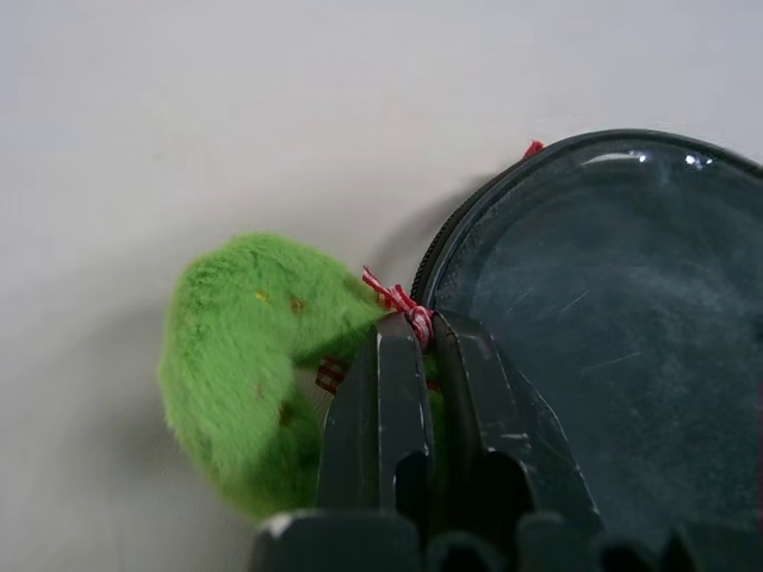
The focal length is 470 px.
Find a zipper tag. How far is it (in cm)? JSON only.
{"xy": [256, 346], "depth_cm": 9.1}
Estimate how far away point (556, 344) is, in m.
0.12
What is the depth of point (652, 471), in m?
0.11
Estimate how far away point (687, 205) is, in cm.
14.1
